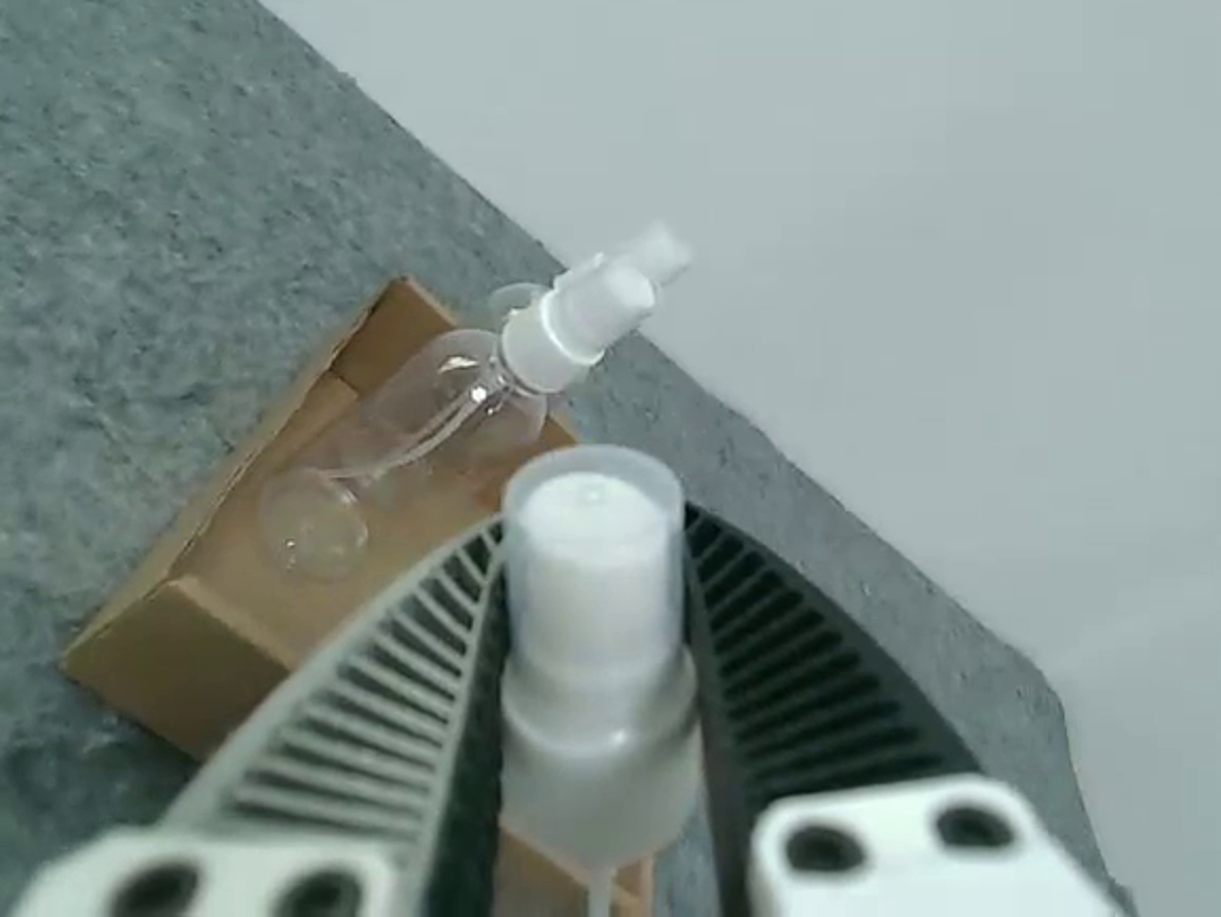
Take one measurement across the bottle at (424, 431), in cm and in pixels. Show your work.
Actual size ~ 13.3 cm
Endpoints: (267, 544), (644, 275)
Size in pixels = sqrt((644 - 267)**2 + (544 - 275)**2) = 463 px
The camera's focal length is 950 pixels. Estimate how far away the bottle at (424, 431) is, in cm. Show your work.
Distance = focal length * actual size / size in pixels = 950 * 13.3 / 463 = 27.3 cm
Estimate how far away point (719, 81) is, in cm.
47.7
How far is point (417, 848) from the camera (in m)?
0.077
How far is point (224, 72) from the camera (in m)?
0.350
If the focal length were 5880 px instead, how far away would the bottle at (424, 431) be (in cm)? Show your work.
Distance = focal length * actual size / size in pixels = 5880 * 13.3 / 463 = 168.9 cm
